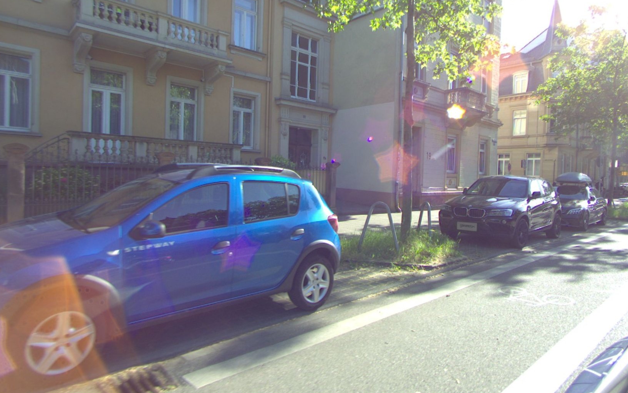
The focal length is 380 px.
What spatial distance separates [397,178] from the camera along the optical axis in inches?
622

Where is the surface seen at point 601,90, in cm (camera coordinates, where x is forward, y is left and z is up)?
(1632, -1181, 423)

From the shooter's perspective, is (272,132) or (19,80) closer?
(19,80)

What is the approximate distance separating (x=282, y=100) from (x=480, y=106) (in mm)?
9239

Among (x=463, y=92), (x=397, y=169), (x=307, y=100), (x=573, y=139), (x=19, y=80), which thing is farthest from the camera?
(x=573, y=139)

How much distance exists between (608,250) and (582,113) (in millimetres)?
13227

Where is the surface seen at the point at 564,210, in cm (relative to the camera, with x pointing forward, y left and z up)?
(1132, -707, -36)

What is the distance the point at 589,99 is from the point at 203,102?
18.2 meters

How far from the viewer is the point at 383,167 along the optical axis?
16071 mm

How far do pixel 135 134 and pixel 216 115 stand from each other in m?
3.19

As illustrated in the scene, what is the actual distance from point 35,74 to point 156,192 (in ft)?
33.1

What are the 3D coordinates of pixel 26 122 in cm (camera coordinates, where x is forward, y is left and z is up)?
(1063, 846, 207)

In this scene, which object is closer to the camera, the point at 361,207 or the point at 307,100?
the point at 361,207

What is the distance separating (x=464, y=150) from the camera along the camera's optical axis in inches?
773

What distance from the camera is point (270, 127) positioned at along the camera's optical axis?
623 inches

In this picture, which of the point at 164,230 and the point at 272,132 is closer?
the point at 164,230

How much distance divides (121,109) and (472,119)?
15.7 m

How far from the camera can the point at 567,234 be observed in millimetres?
11357

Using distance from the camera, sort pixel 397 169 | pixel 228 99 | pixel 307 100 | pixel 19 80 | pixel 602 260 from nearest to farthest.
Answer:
pixel 602 260
pixel 19 80
pixel 228 99
pixel 397 169
pixel 307 100

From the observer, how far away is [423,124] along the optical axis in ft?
55.5

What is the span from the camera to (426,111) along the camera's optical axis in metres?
17.0

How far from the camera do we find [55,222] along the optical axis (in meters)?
3.05

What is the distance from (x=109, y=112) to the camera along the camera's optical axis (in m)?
12.1
